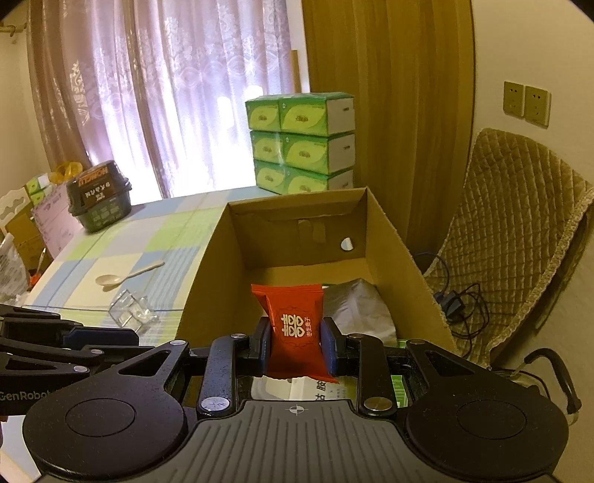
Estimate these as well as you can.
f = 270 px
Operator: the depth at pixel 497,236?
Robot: 0.566 meters.
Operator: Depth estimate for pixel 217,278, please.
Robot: 0.332 meters.
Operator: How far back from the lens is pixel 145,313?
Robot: 0.415 meters.
